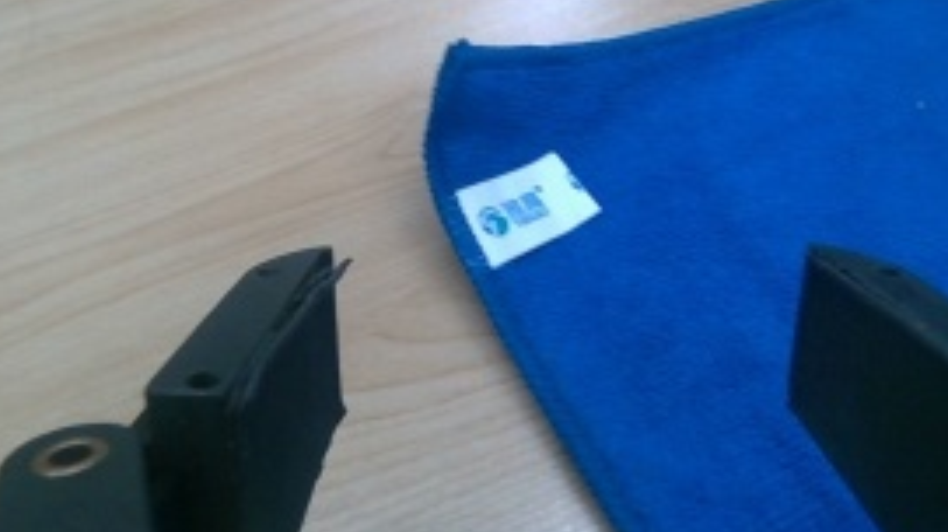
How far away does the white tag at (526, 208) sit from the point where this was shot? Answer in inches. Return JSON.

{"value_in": 7.3}

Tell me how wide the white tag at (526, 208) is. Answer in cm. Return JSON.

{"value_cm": 2.0}

